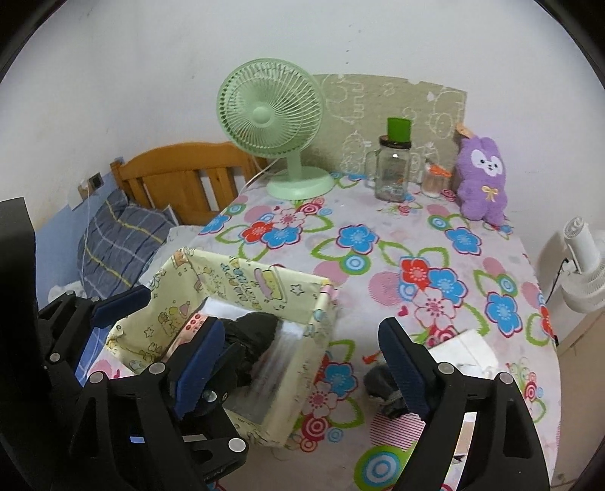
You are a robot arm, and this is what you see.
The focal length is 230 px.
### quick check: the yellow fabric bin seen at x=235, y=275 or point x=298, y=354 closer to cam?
point x=298, y=354

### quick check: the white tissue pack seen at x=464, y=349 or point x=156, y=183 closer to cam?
white tissue pack seen at x=464, y=349

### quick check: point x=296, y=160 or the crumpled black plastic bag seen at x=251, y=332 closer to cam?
crumpled black plastic bag seen at x=251, y=332

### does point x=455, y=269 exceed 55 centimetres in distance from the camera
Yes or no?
No.

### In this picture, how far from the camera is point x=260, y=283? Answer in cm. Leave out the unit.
24.2

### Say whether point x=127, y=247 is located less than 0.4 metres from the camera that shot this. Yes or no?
No.

